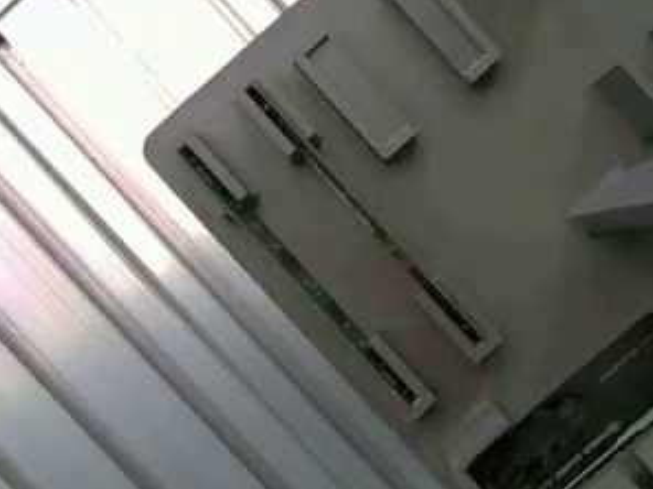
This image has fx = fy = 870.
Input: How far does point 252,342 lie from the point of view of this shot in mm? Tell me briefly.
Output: 373 mm, roughly.
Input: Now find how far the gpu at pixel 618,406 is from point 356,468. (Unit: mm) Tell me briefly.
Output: ~126 mm
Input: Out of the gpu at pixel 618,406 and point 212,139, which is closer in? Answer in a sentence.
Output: That's the gpu at pixel 618,406.
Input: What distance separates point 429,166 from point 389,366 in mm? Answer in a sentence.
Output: I get 85 mm.
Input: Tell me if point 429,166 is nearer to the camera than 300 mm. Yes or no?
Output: no
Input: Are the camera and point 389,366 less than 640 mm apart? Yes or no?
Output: yes
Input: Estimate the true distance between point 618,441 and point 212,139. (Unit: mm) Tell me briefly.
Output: roughly 200 mm
